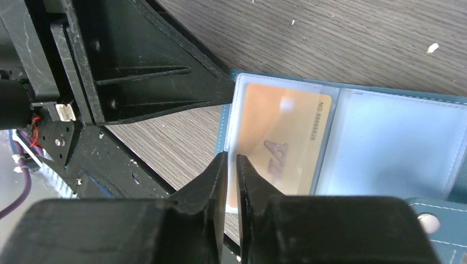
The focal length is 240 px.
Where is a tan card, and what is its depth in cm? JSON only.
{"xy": [286, 113], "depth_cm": 15.5}
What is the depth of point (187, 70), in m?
0.135
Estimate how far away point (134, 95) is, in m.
0.136
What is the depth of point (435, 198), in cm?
13.5
